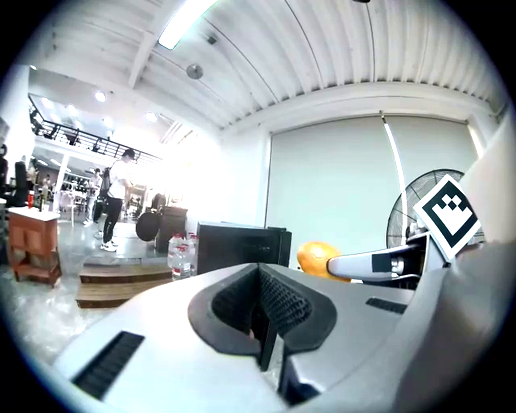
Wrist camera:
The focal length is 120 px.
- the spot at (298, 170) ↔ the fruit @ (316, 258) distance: 1.74 metres
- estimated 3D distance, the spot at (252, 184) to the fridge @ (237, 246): 1.42 metres
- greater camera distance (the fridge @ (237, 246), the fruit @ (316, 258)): the fridge
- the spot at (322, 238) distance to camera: 1.43 metres
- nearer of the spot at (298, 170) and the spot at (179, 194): the spot at (298, 170)
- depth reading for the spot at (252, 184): 1.85 metres
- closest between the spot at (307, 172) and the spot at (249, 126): the spot at (307, 172)
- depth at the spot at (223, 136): 2.44 metres
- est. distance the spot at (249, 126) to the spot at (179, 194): 3.52 metres
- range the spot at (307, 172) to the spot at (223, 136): 1.99 metres
